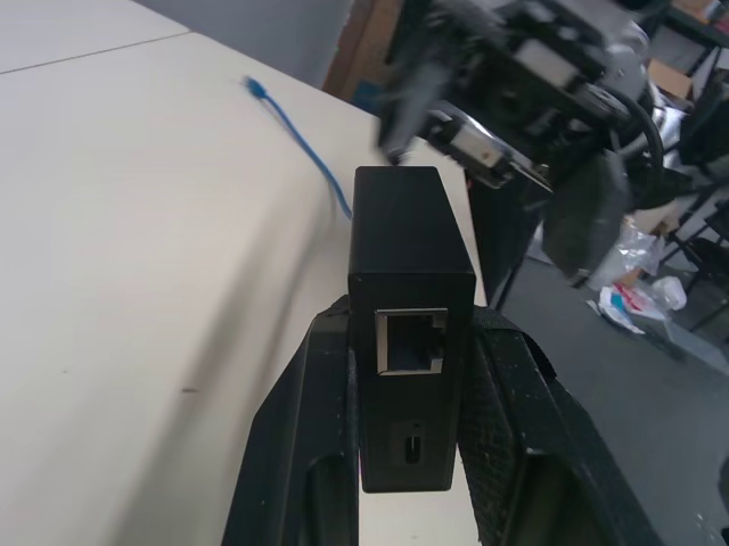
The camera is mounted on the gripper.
The distance separating the surface at x=614, y=47 and the small black box at x=410, y=239 is roughly 12 cm.
Seen from the camera, the small black box at x=410, y=239 lies at a depth of 8 cm.
From the lens, the surface at x=278, y=158 is about 41 cm away.
In camera coordinates, the surface at x=276, y=209 has a depth of 35 cm.
